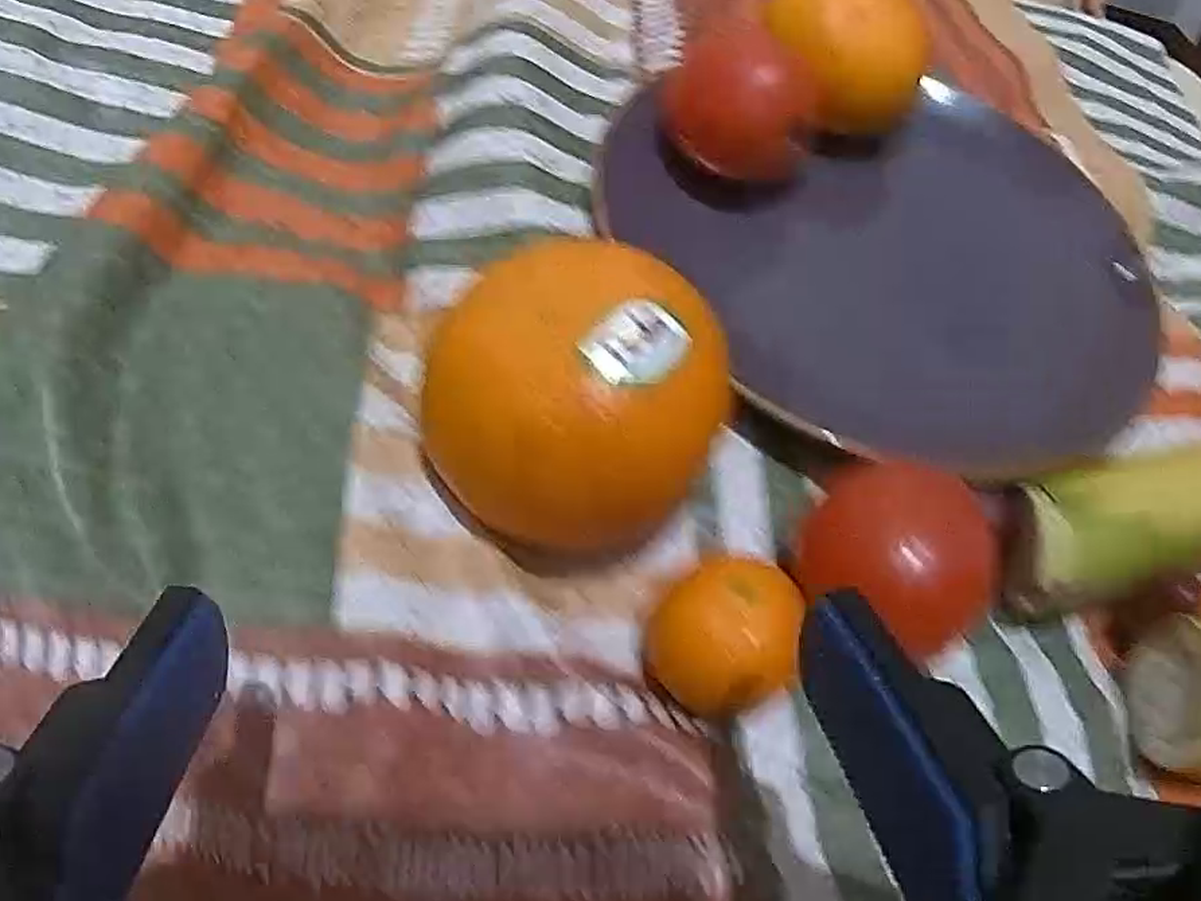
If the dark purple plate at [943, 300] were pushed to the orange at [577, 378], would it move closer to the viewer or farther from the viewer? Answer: Closer
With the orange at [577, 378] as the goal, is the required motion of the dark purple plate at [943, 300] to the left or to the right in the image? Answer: Left
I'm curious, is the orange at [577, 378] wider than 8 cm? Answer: No
